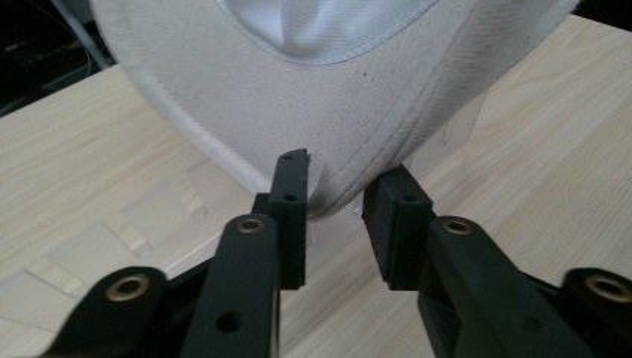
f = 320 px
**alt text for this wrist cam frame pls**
Black gripper jaws at the edge of a pale fabric item that looks like a hat, above a wooden table.

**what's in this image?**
A close-up of a black two-jaw gripper around the edge of an off-white, stitched fabric item resembling a hat, with clear plastic pieces on a light wood surface behind it.

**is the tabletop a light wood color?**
Yes, light wood grain.

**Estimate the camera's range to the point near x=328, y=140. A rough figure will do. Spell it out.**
one hundred thirty-six millimetres

